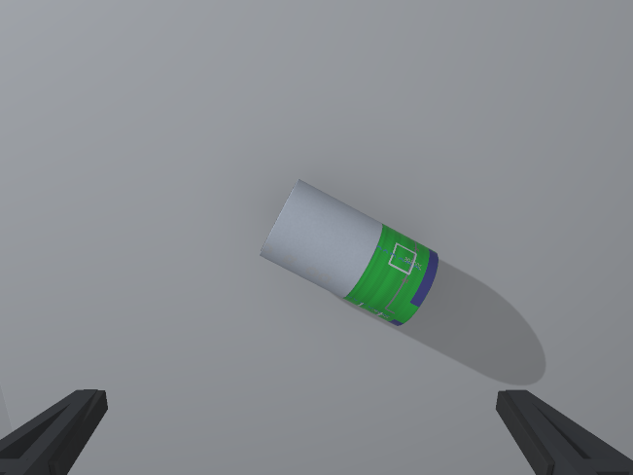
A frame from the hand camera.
Laterally, the surface at (x=446, y=397) lies away from the gripper tips by 6.7 cm to the right.
From the fingertips, the distance to the battery seen at (x=351, y=254) comes to 8.0 cm.
Of the surface at (x=190, y=293) and the surface at (x=580, y=323), the manipulator's fingertips sit nearer to the surface at (x=190, y=293).
The axial distance from the jaws to the surface at (x=446, y=397) is 10.7 cm.
